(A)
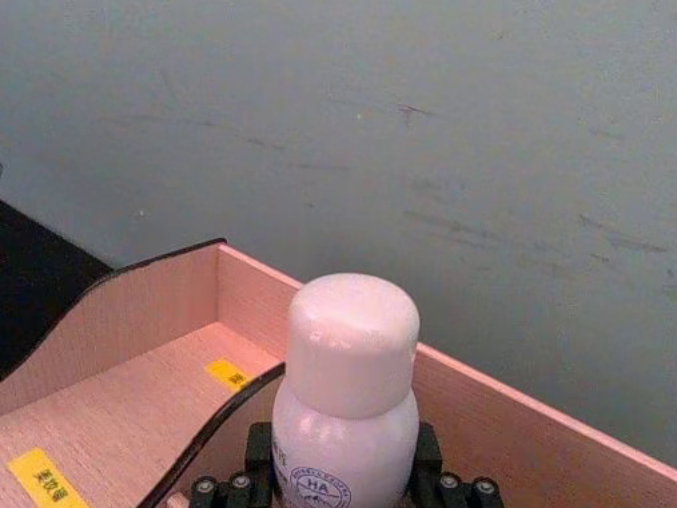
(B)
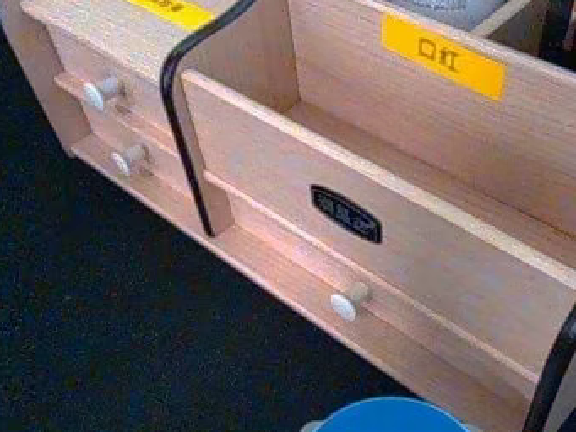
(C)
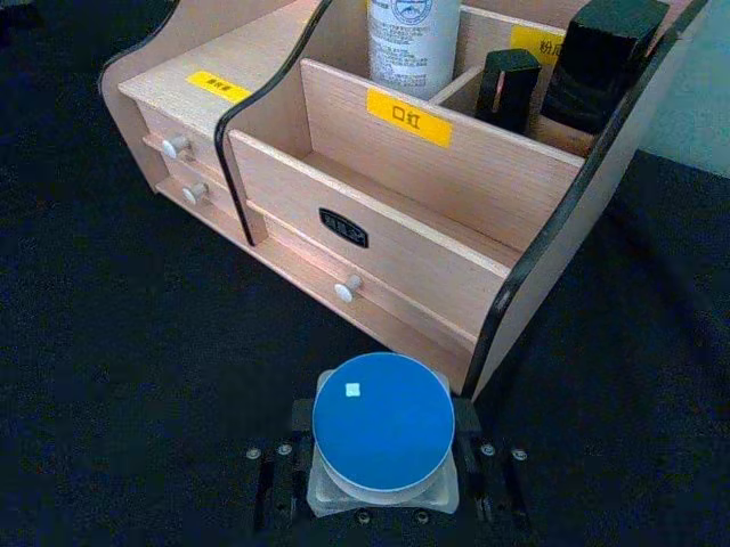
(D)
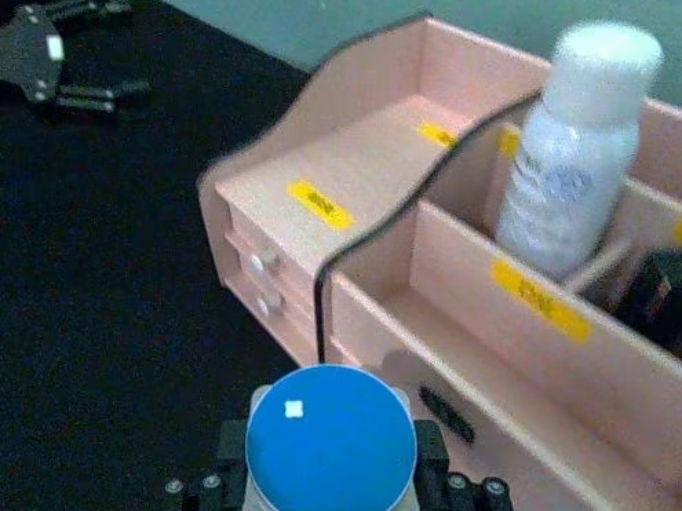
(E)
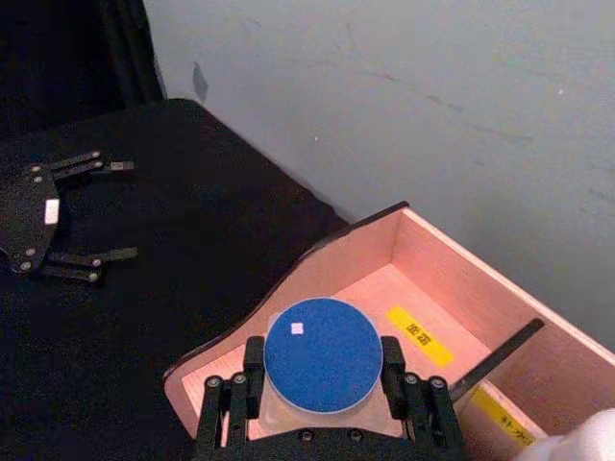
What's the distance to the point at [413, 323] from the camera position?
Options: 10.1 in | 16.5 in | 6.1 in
10.1 in
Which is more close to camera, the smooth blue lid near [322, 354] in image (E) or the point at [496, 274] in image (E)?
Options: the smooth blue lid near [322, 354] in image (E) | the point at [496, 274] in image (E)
the smooth blue lid near [322, 354] in image (E)
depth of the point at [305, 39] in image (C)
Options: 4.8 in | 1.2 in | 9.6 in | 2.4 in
9.6 in
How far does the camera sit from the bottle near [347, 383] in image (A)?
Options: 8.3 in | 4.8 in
4.8 in
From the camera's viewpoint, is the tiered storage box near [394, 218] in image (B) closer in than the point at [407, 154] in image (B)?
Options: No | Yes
Yes
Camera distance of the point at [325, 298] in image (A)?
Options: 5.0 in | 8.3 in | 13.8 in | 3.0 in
5.0 in
